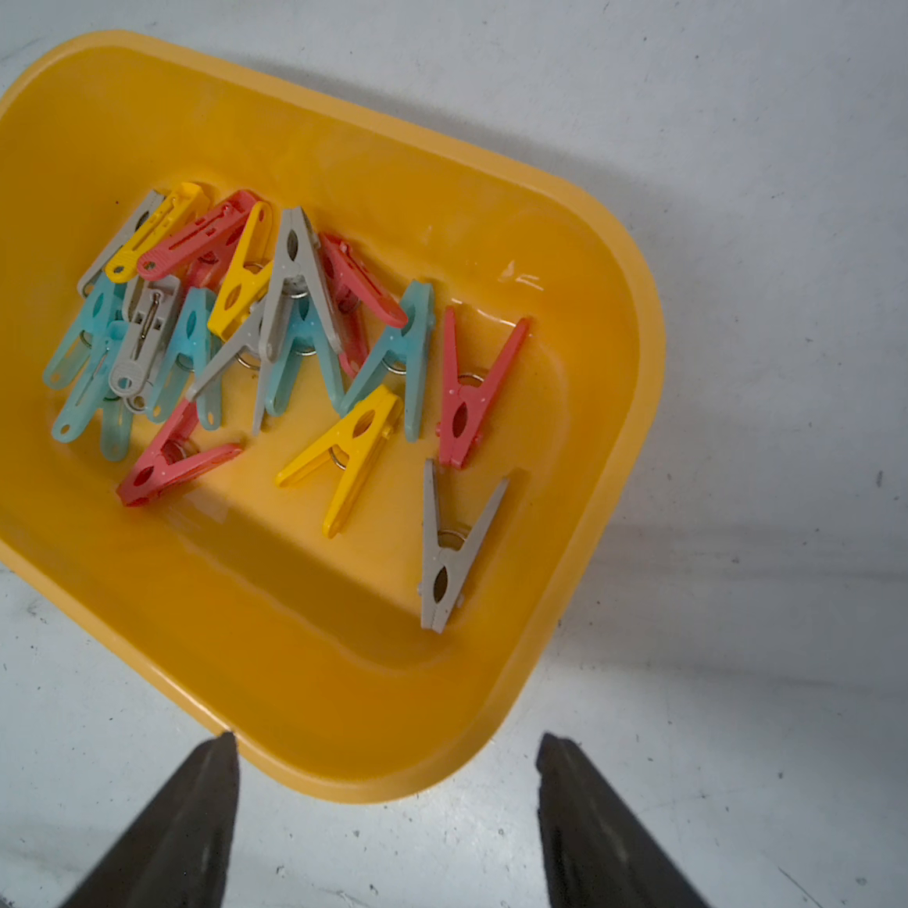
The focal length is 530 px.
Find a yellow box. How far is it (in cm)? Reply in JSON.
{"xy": [258, 616], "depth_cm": 20.1}
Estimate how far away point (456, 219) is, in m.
0.173
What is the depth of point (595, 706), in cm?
18.0
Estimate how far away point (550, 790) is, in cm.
8.9
